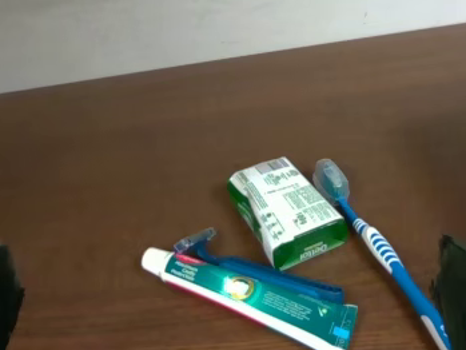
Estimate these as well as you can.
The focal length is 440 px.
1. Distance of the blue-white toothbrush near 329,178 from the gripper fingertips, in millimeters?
260 millimeters
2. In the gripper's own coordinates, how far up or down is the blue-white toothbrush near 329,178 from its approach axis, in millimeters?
125 millimeters down
